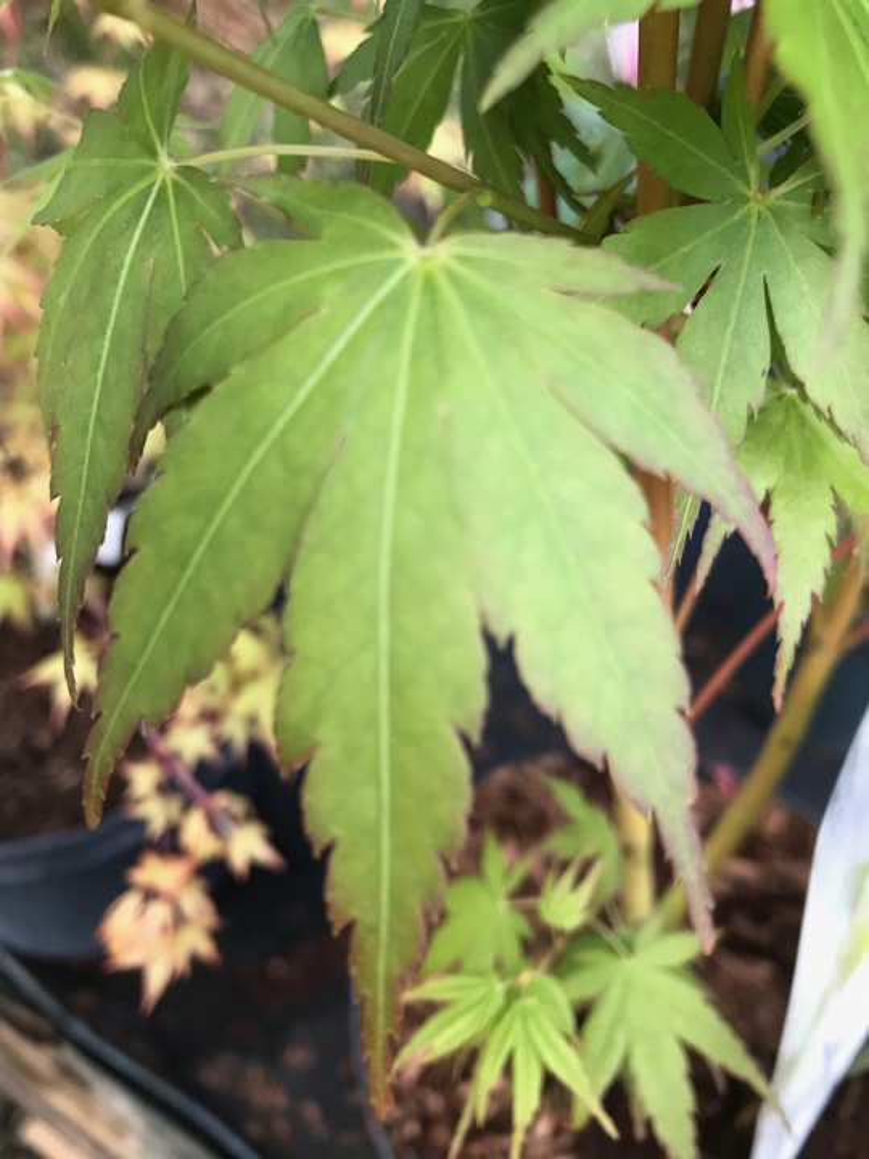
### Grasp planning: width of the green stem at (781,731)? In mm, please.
Roughly 6 millimeters.

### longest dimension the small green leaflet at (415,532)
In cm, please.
8.6 centimeters, roughly.

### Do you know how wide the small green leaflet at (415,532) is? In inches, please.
It measures about 2.4 inches.

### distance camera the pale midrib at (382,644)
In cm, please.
The camera is 9.9 centimeters from the pale midrib at (382,644).

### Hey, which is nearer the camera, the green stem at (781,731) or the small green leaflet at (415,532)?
The small green leaflet is the nearer one.

